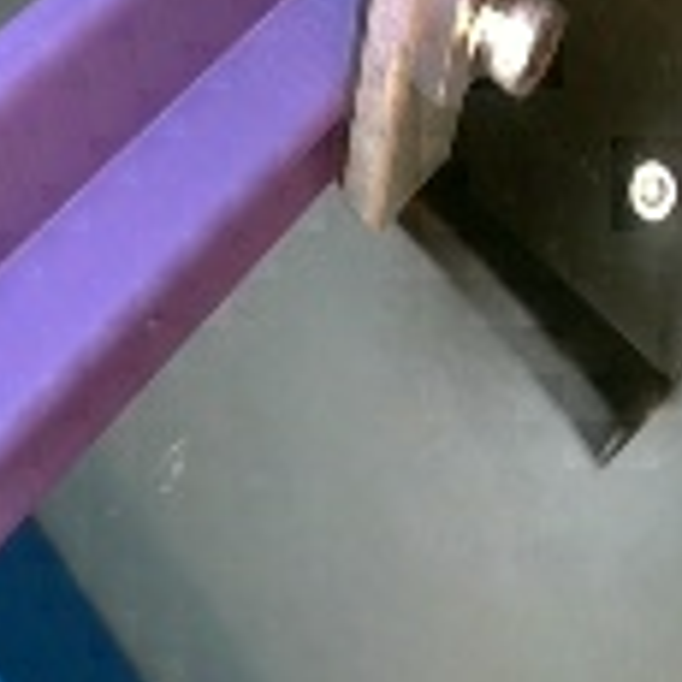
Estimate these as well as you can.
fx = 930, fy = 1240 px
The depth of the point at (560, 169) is 23.2 cm.
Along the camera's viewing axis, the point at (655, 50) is 22.2 cm out.
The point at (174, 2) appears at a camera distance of 12.5 cm.
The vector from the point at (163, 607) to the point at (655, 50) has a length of 18.8 cm.
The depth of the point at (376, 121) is 12.3 cm.
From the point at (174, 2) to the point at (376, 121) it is 3.1 cm.
